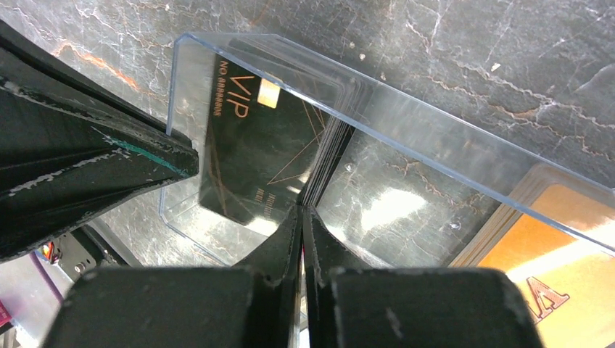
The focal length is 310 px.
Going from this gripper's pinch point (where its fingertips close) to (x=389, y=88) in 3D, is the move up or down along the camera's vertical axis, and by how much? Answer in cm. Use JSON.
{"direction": "up", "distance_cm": 5.7}

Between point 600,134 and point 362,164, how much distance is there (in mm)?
96

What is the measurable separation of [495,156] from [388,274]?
0.387 feet

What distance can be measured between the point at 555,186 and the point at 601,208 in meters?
0.016

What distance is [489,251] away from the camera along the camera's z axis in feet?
0.417

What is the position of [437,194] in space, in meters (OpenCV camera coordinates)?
(0.066, 0.010, 0.155)

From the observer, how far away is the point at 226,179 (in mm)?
153

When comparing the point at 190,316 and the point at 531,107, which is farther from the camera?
the point at 531,107

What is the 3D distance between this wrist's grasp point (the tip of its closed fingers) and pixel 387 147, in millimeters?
53

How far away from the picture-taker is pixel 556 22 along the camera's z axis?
0.113m

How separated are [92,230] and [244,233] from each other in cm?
21.2

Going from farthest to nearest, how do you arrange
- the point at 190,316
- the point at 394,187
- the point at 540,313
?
the point at 394,187, the point at 540,313, the point at 190,316

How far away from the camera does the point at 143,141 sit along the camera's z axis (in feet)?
0.392

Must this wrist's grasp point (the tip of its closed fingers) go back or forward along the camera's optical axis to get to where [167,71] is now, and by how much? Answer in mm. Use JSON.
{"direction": "forward", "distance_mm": 52}

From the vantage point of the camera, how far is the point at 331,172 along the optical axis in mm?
158

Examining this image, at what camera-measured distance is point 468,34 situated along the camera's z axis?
0.411ft

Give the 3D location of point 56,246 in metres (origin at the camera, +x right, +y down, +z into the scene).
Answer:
(-0.291, 0.084, 0.363)

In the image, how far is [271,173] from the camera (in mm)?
145

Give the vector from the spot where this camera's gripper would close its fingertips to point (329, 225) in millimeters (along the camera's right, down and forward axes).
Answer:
(16, 14, 42)

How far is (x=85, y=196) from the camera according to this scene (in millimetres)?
118

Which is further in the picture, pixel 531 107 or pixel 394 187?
pixel 394 187

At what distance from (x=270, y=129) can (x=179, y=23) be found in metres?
0.104

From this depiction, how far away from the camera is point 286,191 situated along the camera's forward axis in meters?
0.147

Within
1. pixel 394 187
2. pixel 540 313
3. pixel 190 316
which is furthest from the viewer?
pixel 394 187

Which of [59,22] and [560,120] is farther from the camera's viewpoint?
[59,22]

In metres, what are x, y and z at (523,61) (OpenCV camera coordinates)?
(0.085, -0.044, 0.121)

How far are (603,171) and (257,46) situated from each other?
0.489 feet
